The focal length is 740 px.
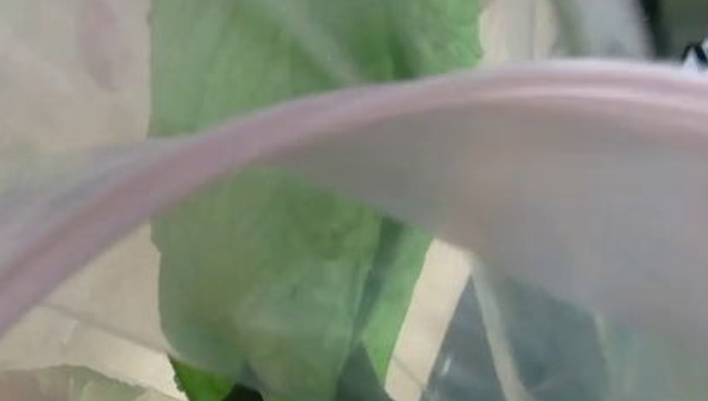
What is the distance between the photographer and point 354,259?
0.122 meters

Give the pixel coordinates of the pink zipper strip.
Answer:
(534,98)

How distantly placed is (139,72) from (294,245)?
24.5 cm

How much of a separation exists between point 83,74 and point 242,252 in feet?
0.788

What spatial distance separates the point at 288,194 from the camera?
0.122 metres

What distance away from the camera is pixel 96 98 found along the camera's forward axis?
1.077 ft

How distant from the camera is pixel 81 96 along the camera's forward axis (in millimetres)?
325

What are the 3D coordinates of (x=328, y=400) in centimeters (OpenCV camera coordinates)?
(-0.4, 2.9, 10.4)

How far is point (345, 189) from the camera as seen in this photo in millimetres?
123

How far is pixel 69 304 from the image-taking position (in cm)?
33.3

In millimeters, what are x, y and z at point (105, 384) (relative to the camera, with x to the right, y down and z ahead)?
(-117, 86, 336)

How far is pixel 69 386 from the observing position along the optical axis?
0.330 meters

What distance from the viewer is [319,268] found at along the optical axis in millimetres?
119
